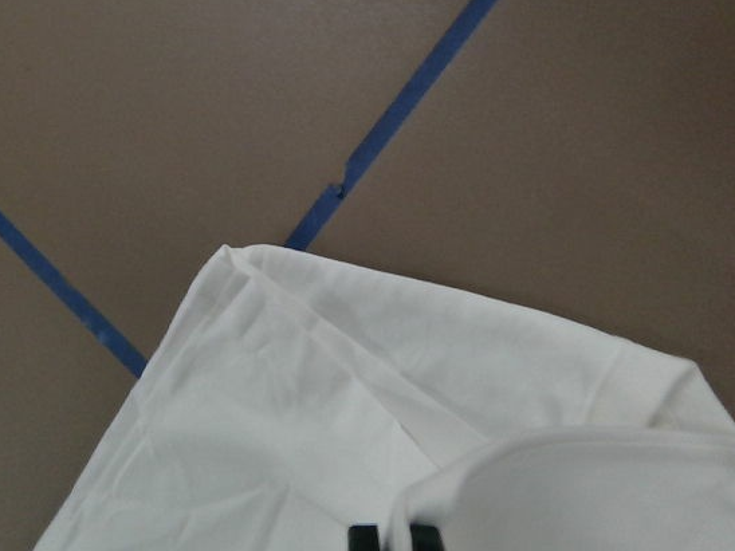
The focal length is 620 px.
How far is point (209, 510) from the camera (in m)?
0.278
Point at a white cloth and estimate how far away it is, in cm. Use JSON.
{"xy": [309, 386], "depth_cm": 27.1}
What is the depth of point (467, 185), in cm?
26.0
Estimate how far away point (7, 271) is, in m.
0.330
